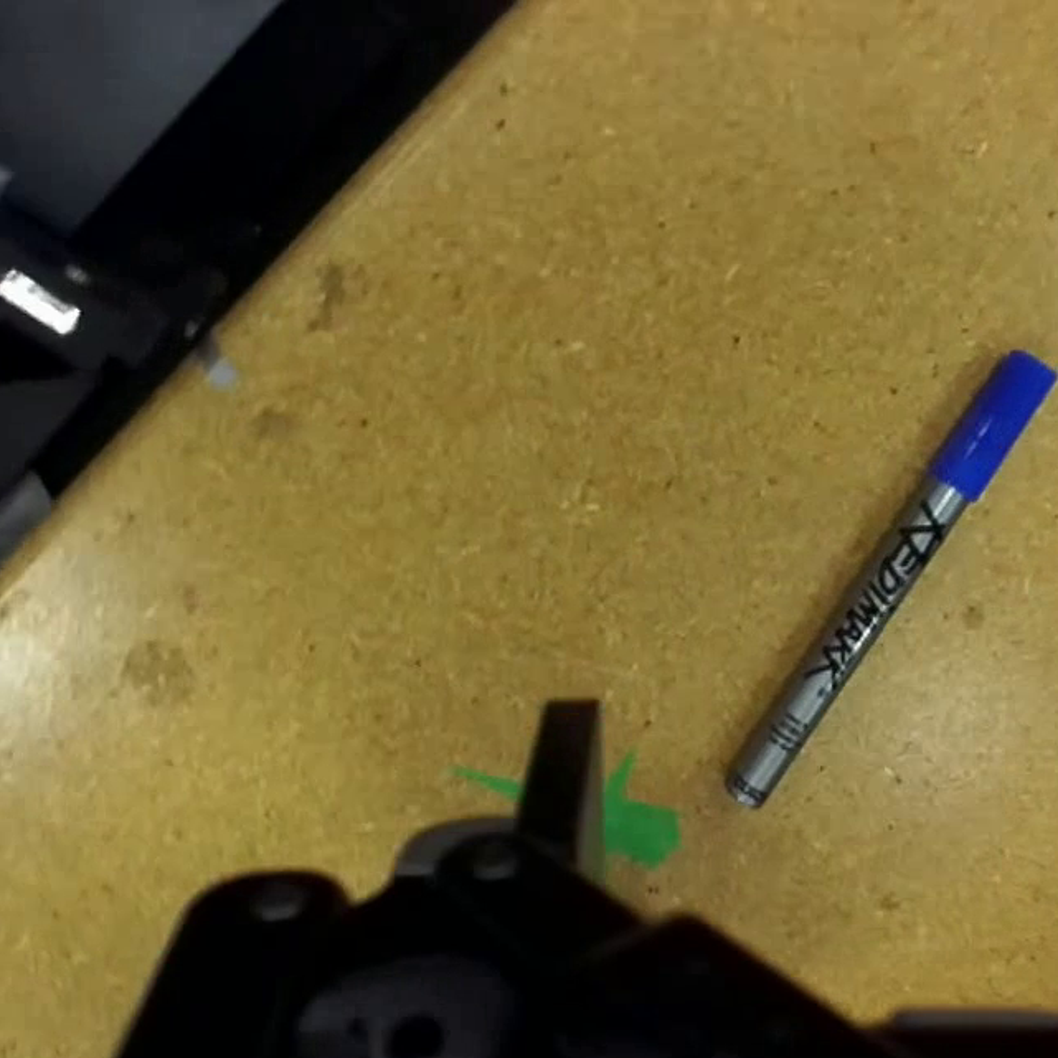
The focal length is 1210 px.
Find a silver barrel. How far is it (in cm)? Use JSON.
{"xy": [913, 542], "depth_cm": 38.3}
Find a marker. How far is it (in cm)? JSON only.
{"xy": [971, 456], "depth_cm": 38.0}
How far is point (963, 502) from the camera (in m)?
0.38
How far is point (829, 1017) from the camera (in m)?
0.09
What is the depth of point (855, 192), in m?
0.36
